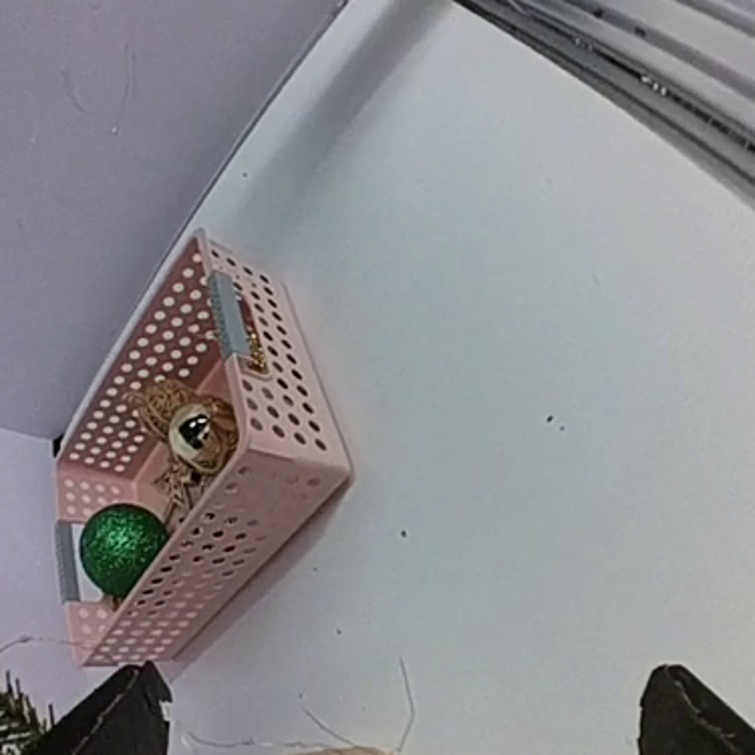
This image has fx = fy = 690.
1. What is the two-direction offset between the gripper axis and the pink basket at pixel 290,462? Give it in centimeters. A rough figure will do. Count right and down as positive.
[-6, 12]
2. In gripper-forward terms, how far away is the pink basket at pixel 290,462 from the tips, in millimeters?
246
